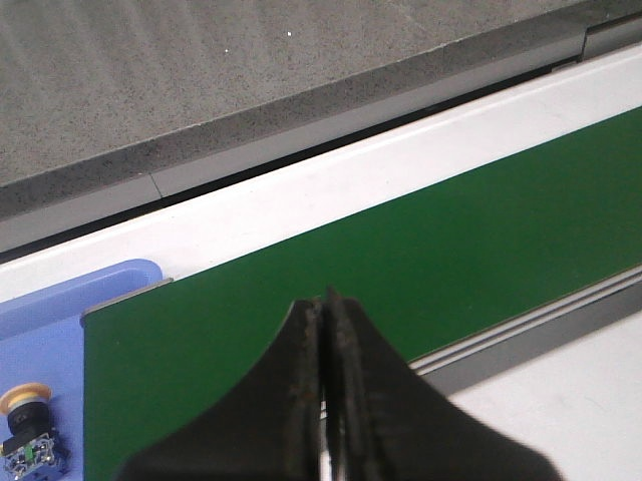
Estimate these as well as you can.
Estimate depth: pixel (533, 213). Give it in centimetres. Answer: 41 cm
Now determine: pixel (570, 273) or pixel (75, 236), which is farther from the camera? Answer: Pixel (75, 236)
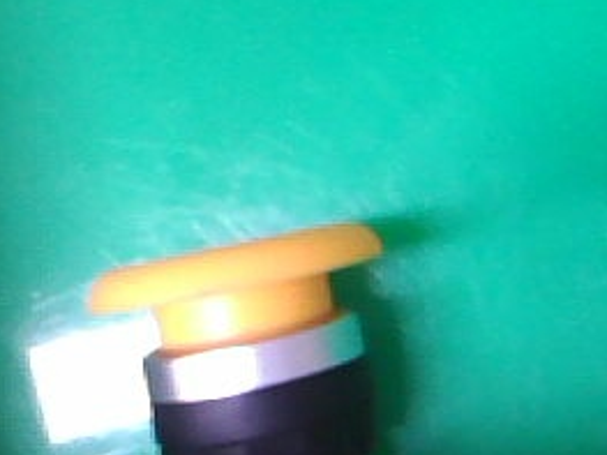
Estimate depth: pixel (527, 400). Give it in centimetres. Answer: 17 cm
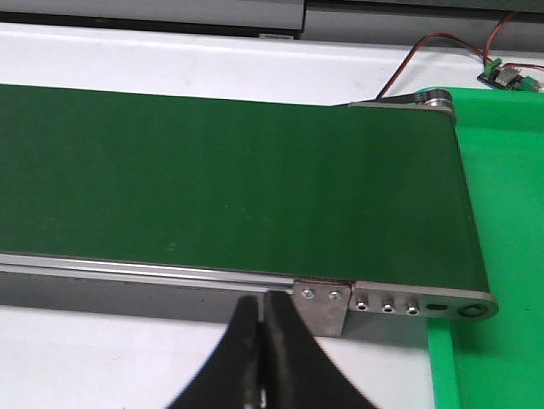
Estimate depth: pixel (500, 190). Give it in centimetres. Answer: 41 cm
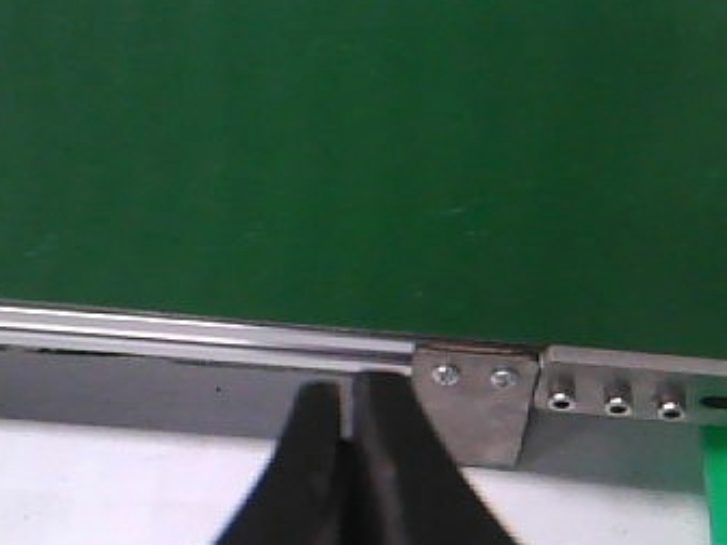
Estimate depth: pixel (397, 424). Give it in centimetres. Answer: 10 cm
